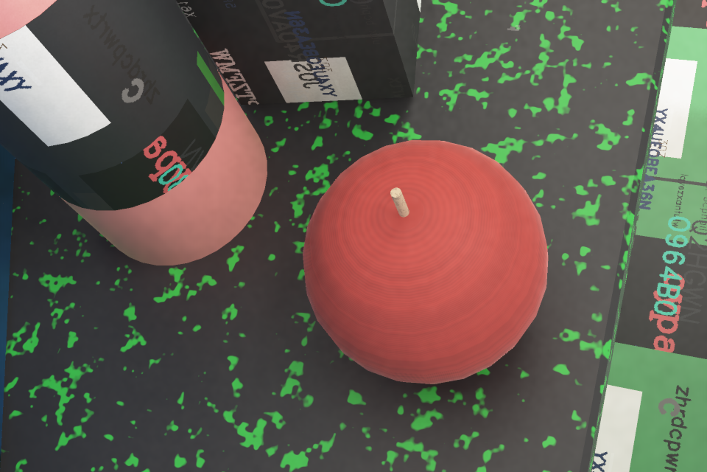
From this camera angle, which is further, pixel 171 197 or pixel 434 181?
pixel 171 197

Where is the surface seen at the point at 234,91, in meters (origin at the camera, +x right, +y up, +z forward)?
(-0.039, 0.048, 0.309)

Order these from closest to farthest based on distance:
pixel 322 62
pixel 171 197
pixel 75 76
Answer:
1. pixel 75 76
2. pixel 171 197
3. pixel 322 62

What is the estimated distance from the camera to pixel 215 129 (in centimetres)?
26.4

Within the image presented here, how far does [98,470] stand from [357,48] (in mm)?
147

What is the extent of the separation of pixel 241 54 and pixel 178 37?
5.2cm

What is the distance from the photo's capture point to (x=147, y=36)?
0.735 ft

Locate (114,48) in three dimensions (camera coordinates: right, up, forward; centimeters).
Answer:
(-5.5, 4.3, 21.5)

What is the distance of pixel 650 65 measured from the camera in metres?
0.288

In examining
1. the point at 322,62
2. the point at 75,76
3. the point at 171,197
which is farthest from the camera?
the point at 322,62

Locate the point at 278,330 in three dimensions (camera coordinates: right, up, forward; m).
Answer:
(-0.023, -0.028, 0.280)

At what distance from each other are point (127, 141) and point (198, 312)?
0.071 metres

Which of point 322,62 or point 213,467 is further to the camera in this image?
point 322,62

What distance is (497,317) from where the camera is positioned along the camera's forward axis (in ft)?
0.725

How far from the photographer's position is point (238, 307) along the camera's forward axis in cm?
28.6

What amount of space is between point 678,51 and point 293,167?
84.4 cm

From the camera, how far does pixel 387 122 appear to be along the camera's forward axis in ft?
0.989

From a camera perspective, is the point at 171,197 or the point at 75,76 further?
the point at 171,197

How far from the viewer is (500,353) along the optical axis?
9.15 inches

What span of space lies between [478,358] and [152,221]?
104 mm

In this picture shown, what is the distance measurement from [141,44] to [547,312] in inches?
5.16

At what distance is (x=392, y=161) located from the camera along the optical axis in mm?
230

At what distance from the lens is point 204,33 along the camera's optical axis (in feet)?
0.923
